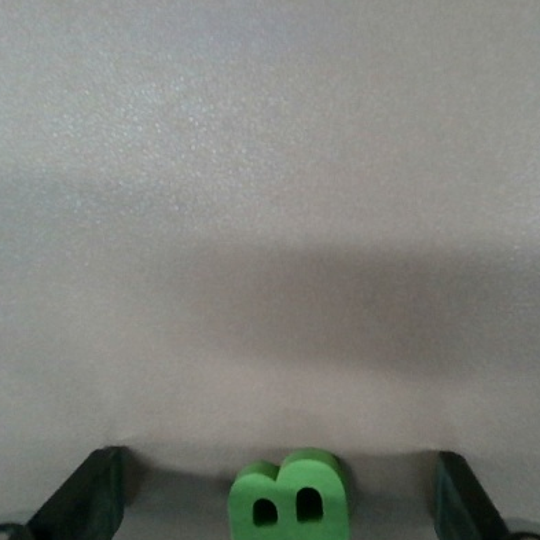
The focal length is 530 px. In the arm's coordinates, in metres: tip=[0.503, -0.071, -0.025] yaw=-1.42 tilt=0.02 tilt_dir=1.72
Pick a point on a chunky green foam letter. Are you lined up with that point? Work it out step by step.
Chunky green foam letter: at (287, 506)
Going straight down, the gripper lands at: (278, 479)
Gap right in the picture ≈ 0.005 m
Gap up in the picture ≈ 0.005 m (measured parallel to the ground, though from here the point appears below the landing spot)
Picture right, in the arm's axes = (cos(yaw), sin(yaw)) = (cos(-1.42), sin(-1.42)) = (0.150, -0.989)
Picture up, in the arm's axes = (-sin(yaw), cos(yaw)) = (0.989, 0.150)
Move = gap right × picture right + gap up × picture up = 0.005 × (0.150, -0.989) + 0.005 × (0.989, 0.150) = (0.006, -0.004) m
Target = tip + move = (0.503, -0.071) + (0.006, -0.004) = (0.509, -0.075) m
Length of the move = √(0.006² + (-0.004)²) = 0.007 m
Lined up (within 0.02 m)? 0.007 < 0.02, so yes
